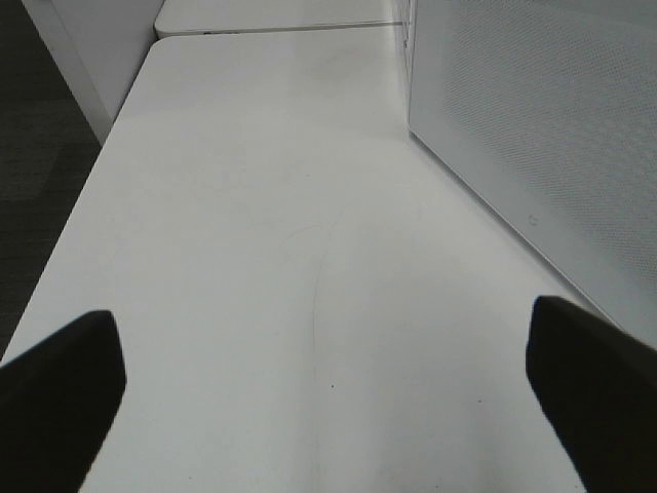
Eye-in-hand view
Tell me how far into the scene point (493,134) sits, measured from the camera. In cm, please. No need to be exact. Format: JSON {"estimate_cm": 42}
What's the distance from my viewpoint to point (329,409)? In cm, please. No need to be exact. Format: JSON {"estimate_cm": 37}
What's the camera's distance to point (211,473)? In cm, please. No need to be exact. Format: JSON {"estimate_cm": 34}
